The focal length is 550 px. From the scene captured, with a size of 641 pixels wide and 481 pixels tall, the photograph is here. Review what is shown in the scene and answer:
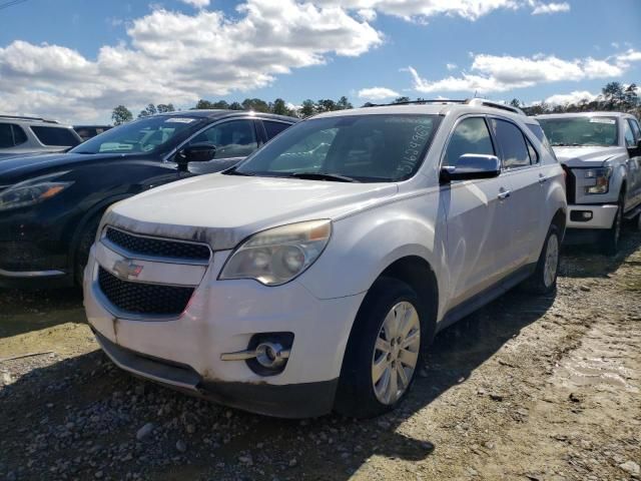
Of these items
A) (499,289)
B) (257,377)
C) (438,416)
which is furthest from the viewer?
(499,289)

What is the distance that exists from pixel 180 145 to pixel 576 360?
389 cm

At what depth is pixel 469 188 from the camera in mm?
3688

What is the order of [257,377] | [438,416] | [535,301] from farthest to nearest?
[535,301]
[438,416]
[257,377]

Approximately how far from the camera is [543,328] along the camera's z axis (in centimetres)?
449

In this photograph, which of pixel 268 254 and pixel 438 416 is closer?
pixel 268 254

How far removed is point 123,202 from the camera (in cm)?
329

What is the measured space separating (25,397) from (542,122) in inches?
317

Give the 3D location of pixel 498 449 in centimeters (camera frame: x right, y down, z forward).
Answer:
(90, 105, 276)

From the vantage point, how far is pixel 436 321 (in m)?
3.37

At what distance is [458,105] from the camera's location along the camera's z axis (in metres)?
4.04

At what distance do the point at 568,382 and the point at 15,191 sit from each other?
432 centimetres

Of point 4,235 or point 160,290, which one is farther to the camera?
point 4,235

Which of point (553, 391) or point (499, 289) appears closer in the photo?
point (553, 391)

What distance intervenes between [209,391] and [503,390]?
1.87 m

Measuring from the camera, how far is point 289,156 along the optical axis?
399cm

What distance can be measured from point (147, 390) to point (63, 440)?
1.82 feet

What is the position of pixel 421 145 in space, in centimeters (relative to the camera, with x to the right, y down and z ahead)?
(65, -61, 353)

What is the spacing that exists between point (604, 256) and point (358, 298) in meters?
5.56

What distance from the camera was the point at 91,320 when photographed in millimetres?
3039

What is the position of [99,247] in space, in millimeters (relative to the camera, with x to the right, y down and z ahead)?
(-1270, 37, 3146)

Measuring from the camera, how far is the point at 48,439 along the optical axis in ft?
9.11

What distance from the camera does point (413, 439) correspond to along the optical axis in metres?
2.81
